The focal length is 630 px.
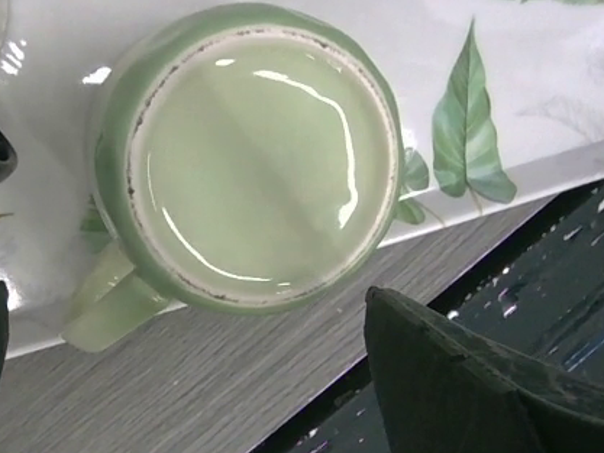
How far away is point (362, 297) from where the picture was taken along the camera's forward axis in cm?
27.9

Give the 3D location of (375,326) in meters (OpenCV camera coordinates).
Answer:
(0.016, 0.023, 0.147)

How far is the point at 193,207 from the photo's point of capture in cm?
15.2

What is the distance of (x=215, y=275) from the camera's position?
6.20 inches

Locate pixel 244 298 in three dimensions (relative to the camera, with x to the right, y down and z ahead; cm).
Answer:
(-1.5, 1.9, 16.2)

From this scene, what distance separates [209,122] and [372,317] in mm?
60

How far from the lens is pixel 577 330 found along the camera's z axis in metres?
0.315

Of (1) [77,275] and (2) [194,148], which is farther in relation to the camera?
(1) [77,275]

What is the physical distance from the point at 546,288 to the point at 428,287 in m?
0.058

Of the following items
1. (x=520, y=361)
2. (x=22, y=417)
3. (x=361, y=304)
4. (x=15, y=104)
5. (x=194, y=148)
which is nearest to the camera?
(x=520, y=361)

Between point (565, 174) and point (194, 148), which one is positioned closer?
point (194, 148)

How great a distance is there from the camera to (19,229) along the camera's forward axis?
22.1 centimetres

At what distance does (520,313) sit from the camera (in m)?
0.304

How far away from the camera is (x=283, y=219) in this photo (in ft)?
0.531

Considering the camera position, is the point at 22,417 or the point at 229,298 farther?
the point at 22,417

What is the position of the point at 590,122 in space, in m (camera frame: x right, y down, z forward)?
(0.123, -0.046, 0.295)

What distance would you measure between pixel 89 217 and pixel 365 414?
5.95 inches

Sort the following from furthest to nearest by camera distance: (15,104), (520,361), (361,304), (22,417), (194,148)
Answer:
(361,304) → (22,417) → (15,104) → (194,148) → (520,361)

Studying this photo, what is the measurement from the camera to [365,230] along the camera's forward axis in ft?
0.556

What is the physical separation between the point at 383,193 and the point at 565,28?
0.162 m

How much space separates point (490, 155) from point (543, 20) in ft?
0.194

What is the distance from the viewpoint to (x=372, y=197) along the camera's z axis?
168 millimetres

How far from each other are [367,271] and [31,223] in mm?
141
